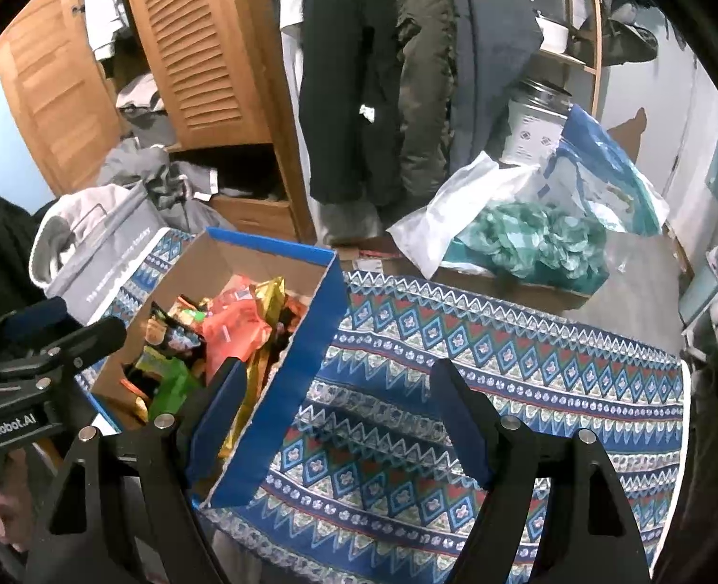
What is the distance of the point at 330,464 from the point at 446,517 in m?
0.14

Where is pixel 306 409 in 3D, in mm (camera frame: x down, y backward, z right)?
(141, -326, -61)

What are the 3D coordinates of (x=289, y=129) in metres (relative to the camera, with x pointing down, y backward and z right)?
(-0.428, -0.674, -0.178)

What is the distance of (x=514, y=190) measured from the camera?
0.51m

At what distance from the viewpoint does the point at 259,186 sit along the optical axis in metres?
1.06

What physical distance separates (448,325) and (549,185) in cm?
36.8

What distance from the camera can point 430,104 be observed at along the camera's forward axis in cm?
37.9

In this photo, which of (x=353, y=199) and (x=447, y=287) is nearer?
(x=447, y=287)

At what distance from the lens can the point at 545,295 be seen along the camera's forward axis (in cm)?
47.8

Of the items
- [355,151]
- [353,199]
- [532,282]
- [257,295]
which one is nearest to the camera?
[257,295]

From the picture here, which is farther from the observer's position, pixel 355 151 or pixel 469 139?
pixel 355 151

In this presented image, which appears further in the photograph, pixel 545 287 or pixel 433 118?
pixel 545 287

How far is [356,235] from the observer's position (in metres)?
0.86

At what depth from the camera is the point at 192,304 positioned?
15.03 inches

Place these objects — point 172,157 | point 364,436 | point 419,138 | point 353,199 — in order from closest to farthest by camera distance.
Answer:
point 364,436 < point 419,138 < point 353,199 < point 172,157

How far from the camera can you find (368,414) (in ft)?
1.00

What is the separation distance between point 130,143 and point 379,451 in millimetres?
1050

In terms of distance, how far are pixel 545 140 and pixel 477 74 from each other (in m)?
0.29

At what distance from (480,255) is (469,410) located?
0.42m

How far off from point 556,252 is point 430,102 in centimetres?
30.9

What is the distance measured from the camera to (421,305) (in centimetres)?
38.2

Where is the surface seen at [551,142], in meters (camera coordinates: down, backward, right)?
(-0.338, -0.502, 0.450)

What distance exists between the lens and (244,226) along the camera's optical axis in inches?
37.46
